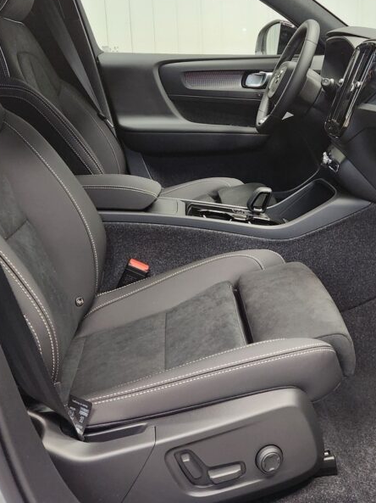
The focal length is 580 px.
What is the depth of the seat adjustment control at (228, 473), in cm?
95.8
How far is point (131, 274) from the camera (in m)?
1.400
